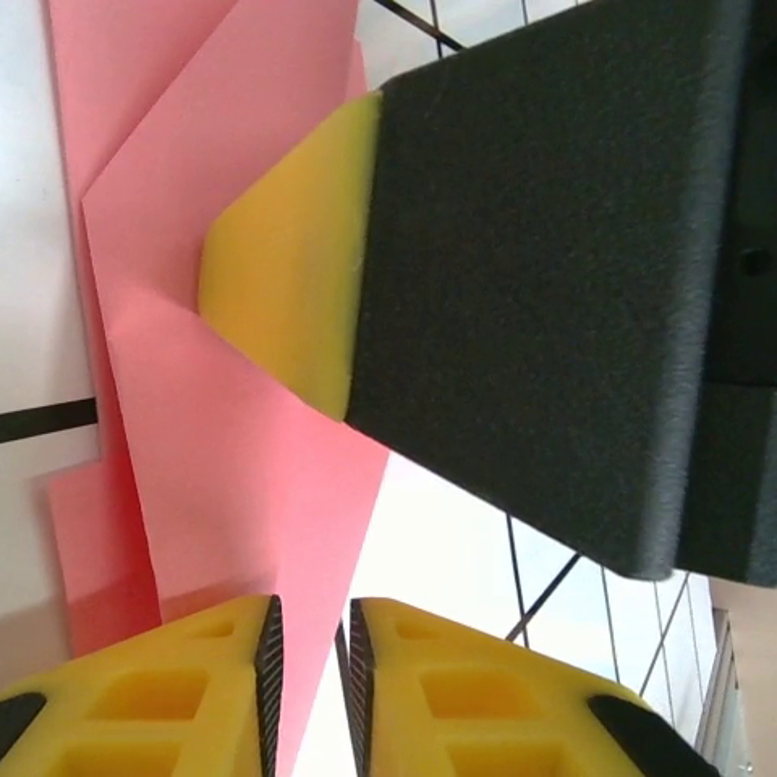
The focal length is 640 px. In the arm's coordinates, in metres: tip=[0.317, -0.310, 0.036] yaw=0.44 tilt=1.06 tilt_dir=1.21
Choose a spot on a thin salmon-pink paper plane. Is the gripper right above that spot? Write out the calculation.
Thin salmon-pink paper plane: at (186, 96)
Going straight down, the gripper lands at: (195, 609)
Error right in the picture: about -0.008 m
Error up in the picture: about 0.092 m
Picture right, in the arm's axes = (cos(yaw), sin(yaw)) = (cos(0.44), sin(0.44)) = (0.905, 0.426)
Picture up, in the arm's axes = (-sin(yaw), cos(yaw)) = (-0.426, 0.905)
Move = error right * picture right + error up * picture up = -0.008 * (0.905, 0.426) + 0.092 * (-0.426, 0.905) = (-0.046, 0.080) m
Target = tip + move = (0.317, -0.310) + (-0.046, 0.080) = (0.271, -0.230) m
Distance to move = sqrt((-0.046)^2 + 0.080^2) = 0.092 m
Lined up (within 0.02 m)? 0.092 >= 0.02, so no
